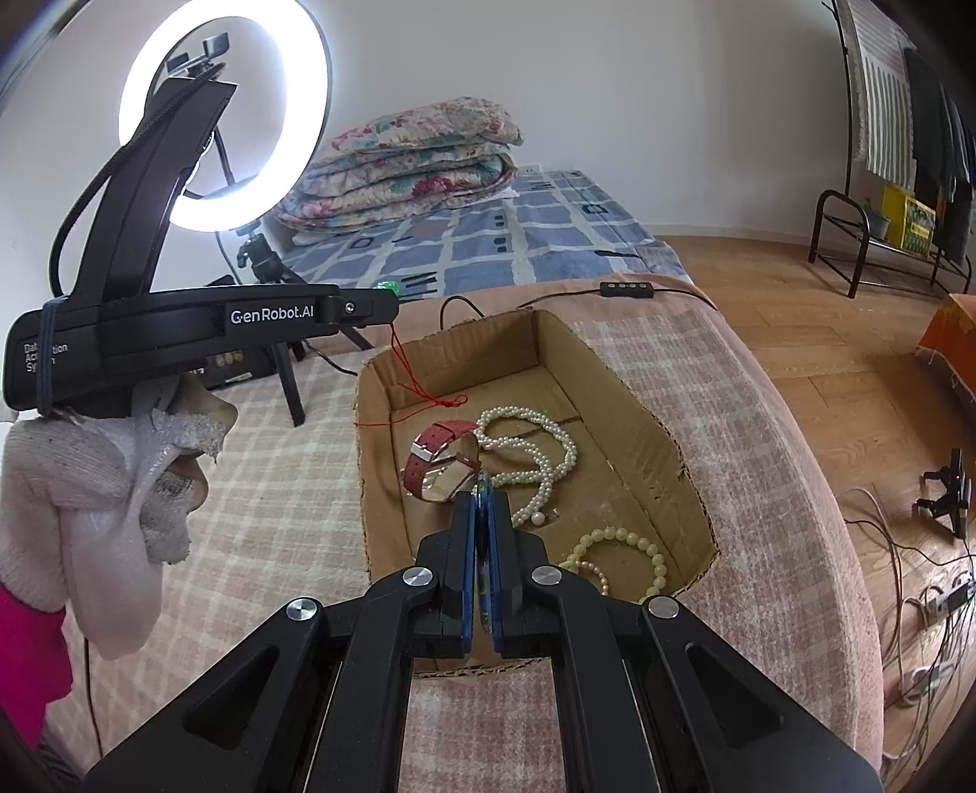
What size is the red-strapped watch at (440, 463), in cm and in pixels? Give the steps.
Physical size ≈ 5.6 cm
Opposite edges: (440, 421), (440, 502)
Size in pixels = 502 - 421 = 81 px
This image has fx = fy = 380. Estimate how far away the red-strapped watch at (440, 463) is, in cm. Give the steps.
Depth = focal length × physical size / size in pixels = 380 × 5.6 / 81 = 26.3 cm
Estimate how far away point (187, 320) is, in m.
0.074
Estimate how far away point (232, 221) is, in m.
0.272
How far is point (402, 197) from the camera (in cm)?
92.6
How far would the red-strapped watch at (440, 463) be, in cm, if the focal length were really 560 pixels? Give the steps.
Depth = focal length × physical size / size in pixels = 560 × 5.6 / 81 = 38.7 cm
